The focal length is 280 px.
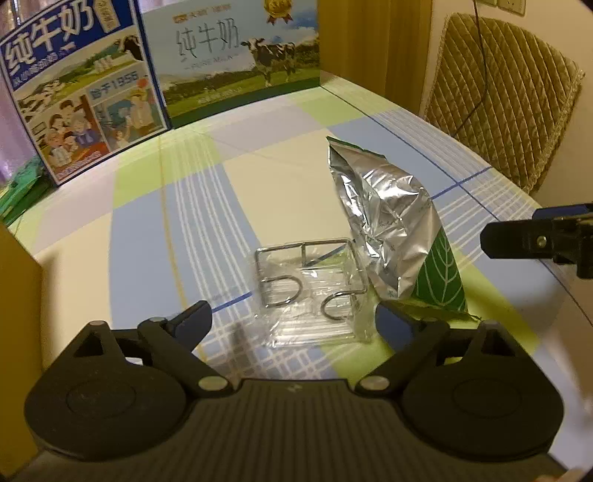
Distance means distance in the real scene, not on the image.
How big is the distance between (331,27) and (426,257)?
22.88 inches

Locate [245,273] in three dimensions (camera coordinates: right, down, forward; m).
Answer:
(-0.039, 0.029, 0.213)

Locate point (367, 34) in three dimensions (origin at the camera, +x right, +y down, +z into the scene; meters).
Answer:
(0.181, -0.512, 0.550)

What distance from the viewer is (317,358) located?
0.166 m

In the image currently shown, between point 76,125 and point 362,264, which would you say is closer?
point 362,264

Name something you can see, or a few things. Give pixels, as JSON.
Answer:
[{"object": "clear wire-framed holder", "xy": [311, 281]}]

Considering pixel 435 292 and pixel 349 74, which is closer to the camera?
pixel 435 292

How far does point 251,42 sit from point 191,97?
0.125 meters

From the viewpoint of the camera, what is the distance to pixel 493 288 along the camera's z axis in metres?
0.182

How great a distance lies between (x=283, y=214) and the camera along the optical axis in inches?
9.85

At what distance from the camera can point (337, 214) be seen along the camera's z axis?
24.6 cm

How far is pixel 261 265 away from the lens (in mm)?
216

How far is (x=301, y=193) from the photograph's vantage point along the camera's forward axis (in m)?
0.267

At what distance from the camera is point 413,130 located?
0.341 m

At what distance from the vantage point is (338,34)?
508 mm

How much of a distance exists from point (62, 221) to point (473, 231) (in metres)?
0.480

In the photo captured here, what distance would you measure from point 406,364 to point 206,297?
6.56 inches

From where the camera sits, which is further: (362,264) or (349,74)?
(349,74)
